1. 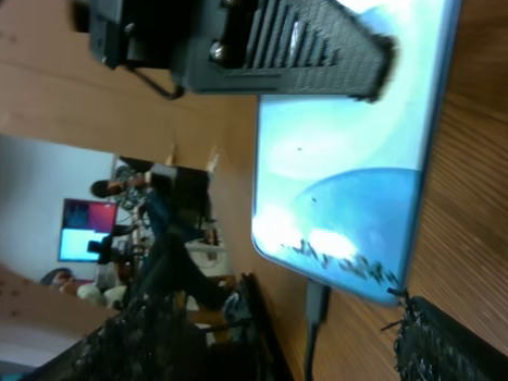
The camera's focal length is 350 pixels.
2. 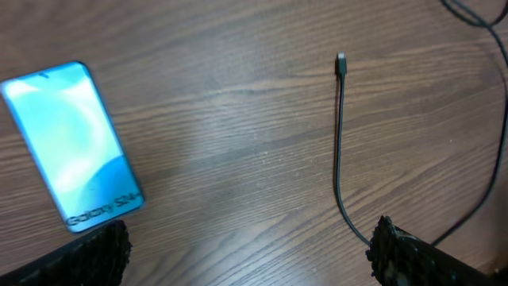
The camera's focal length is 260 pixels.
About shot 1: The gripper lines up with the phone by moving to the right.
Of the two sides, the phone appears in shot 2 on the left.
